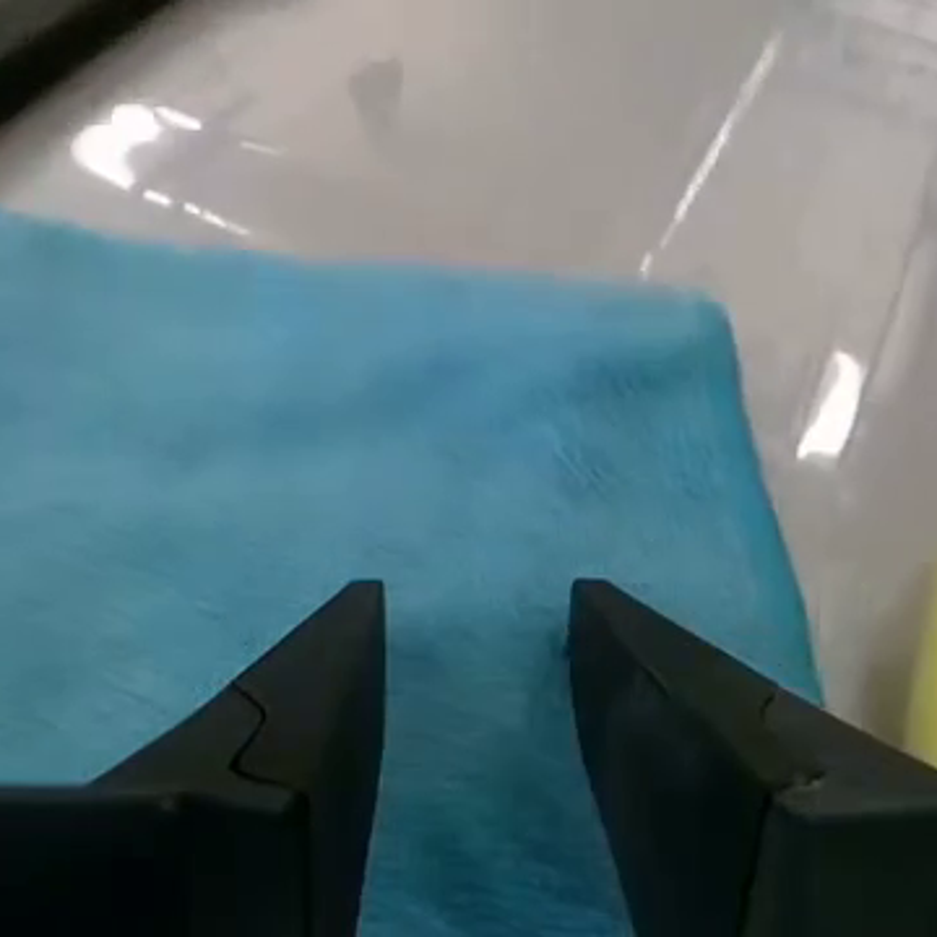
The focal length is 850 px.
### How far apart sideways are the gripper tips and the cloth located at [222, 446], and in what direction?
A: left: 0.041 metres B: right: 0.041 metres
A

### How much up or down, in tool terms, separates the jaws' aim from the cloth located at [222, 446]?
Up: 0.013 metres.

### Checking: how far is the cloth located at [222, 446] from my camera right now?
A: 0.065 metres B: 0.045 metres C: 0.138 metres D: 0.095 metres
C

